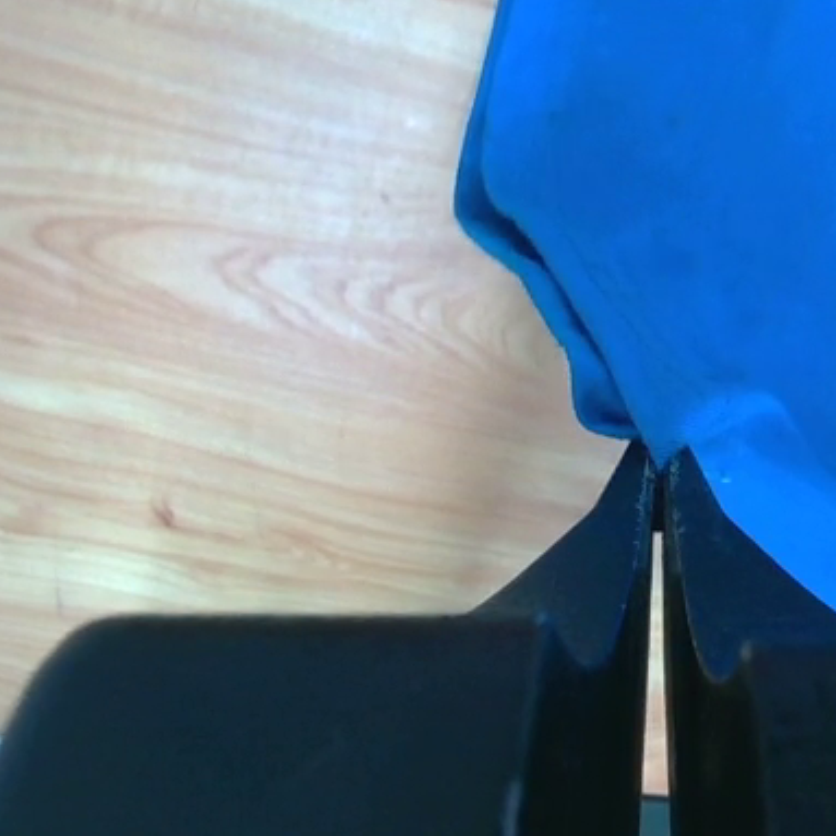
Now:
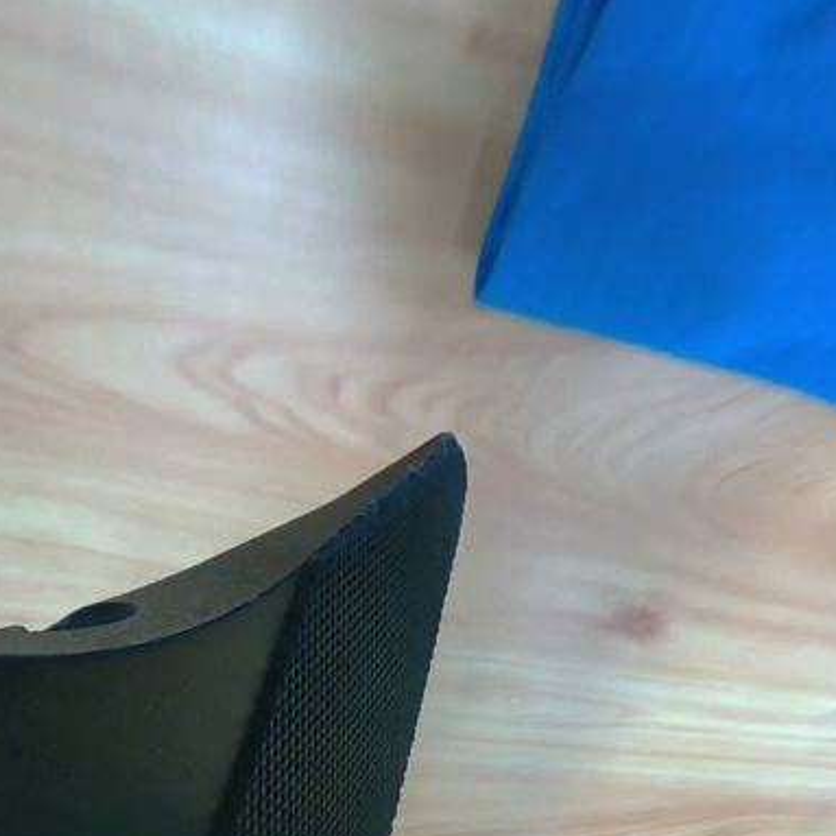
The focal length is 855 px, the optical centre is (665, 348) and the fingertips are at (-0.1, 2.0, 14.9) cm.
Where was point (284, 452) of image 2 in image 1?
[303, 347]
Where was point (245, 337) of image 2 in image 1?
[269, 244]
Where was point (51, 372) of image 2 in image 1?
[115, 273]
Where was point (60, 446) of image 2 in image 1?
[123, 340]
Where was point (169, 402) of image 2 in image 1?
[206, 300]
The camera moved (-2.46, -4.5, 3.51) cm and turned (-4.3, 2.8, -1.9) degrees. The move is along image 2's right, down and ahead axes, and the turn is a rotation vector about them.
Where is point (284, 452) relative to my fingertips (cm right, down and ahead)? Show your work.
In image 1: (303, 347)
Lens distortion: small
With the camera's turn undone = (303, 347) rotated by (4.3, -2.8, 1.9) degrees = (253, 269)
Shift in y = 269 - 452 = -183 px
Pixels from centre = 269 - 348 = -79 px
Depth = (focal length · move down - pixels from centre · move ahead) / shift = (855 · (-4.5) - (-79) · 3.51) / (-183) = (-3847.5 - (-277.29)) / (-183) = -3570.21 / (-183) = 19.5 cm
Right of the camera = (x - centre x) · depth / focal length = (284 - 665) · 19.5 / 855 = -8.7 cm
Down from the camera = (y - centre y) · depth / focal length = (452 - 348) · 19.5 / 855 = 2.4 cm
From the fingertips = (right, down, depth) - fingertips = (-8.7, 2.4, 19.5) - (-0.1, 2.0, 14.9) = (-8.6, 0.4, 4.6) cm
Is that point where the fingertips would close? no
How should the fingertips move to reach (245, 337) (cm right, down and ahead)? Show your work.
In image 1: (269, 244)
Lens distortion: small
With the camera's turn undone = (269, 244) rotated by (4.3, -2.8, 1.9) degrees = (216, 160)
Shift in y = 160 - 337 = -177 px
Pixels from centre = 160 - 348 = -188 px
Depth = (focal length · move down - pixels from centre · move ahead) / shift = (855 · (-4.5) - (-188) · 3.51) / (-177) = (-3847.5 - (-659.88)) / (-177) = -3187.62 / (-177) = 18.0 cm
Right of the camera = (x - centre x) · depth / focal length = (245 - 665) · 18.0 / 855 = -8.8 cm
Down from the camera = (y - centre y) · depth / focal length = (337 - 348) · 18.0 / 855 = -0.2 cm
From the fingertips = (right, down, depth) - fingertips = (-8.8, -0.2, 18.0) - (-0.1, 2.0, 14.9) = (-8.7, -2.2, 3.1) cm
Is that point where the fingertips would close? no
